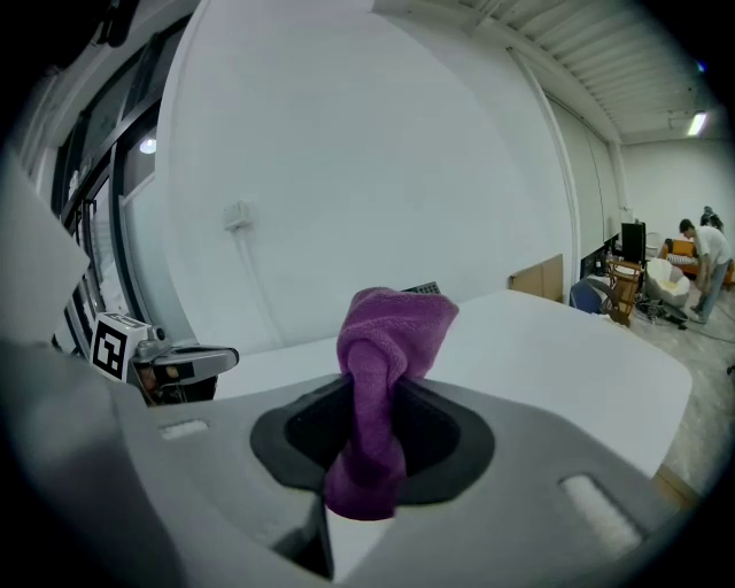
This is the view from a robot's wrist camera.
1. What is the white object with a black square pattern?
It is a block with a printed fiducial marker, attached to a device on the left.
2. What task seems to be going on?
A gripper is holding up a purple cloth above a white table.
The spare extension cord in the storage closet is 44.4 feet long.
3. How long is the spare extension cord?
44.4 feet
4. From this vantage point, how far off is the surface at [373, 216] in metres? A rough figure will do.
0.58 m
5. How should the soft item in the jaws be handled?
Keep a firm grip on the fabric and lower it slowly so it doesn't slip or snag.
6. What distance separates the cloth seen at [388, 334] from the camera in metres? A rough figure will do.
0.10 m
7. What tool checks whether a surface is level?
A spirit level
